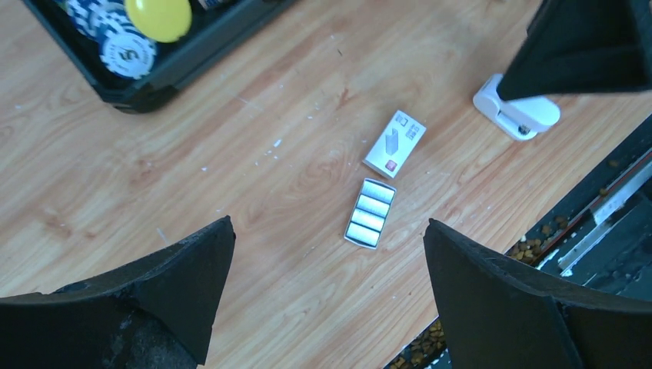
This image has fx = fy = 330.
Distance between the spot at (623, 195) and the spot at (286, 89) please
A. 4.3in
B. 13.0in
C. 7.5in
B
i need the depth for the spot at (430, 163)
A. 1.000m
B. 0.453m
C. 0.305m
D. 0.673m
C
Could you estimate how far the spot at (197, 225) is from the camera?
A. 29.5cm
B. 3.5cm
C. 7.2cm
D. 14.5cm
A
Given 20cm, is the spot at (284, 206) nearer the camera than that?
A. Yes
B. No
B
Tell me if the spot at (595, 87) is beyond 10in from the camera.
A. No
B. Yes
A
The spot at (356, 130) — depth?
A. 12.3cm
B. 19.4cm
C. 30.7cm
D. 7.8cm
C
